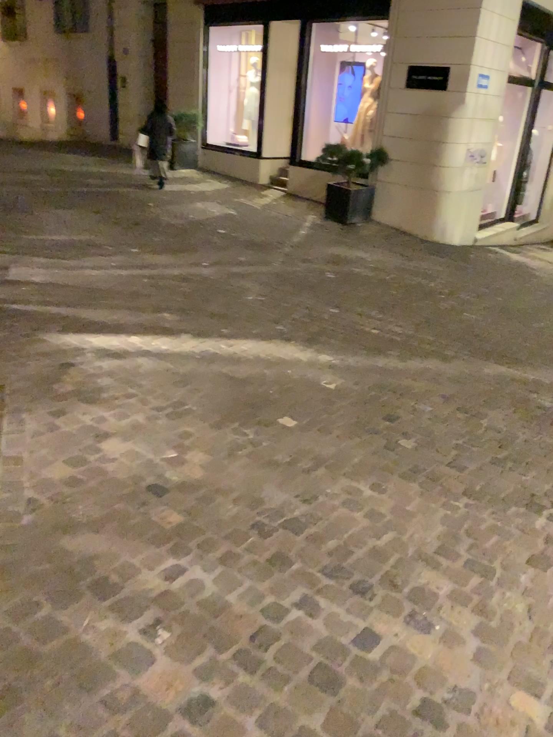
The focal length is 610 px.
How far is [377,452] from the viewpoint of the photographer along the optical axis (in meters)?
3.00

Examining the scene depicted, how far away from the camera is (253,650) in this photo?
1701 mm

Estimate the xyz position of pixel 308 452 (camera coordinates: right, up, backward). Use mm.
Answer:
(155, -432, -2893)

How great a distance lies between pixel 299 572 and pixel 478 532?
2.69 feet

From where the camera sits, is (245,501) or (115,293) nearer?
(245,501)

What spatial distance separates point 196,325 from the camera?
14.5 feet

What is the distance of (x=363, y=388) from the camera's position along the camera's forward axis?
3773mm

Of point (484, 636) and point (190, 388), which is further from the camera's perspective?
point (190, 388)

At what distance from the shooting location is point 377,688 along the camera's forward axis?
1.64m

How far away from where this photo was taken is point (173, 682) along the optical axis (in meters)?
1.56

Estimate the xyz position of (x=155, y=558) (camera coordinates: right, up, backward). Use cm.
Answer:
(-39, -65, -201)

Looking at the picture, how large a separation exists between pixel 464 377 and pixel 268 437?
1853mm

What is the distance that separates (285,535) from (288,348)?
84.5 inches

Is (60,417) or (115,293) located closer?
(60,417)

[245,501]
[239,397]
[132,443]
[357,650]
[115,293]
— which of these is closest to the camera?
[357,650]

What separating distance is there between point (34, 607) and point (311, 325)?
3388 mm

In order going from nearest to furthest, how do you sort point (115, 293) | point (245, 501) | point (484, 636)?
point (484, 636) < point (245, 501) < point (115, 293)

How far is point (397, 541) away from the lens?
2291mm

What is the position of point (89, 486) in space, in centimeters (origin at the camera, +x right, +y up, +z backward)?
(-72, -49, -236)

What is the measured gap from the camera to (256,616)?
1.83 m

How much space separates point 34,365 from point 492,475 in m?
2.48

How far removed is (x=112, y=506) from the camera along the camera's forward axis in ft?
7.41

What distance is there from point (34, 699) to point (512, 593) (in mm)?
1526
